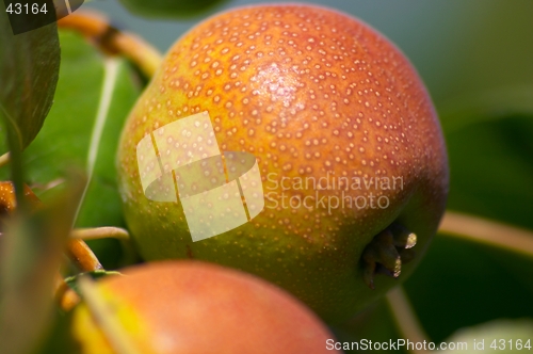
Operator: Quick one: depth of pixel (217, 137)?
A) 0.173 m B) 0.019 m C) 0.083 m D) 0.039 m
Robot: A)
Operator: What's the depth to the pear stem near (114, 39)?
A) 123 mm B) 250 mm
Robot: B)
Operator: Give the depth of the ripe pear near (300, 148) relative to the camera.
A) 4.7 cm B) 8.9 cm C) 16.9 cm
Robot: C)
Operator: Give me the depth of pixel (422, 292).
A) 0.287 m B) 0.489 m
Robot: A)
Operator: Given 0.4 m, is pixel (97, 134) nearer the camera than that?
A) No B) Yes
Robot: B)
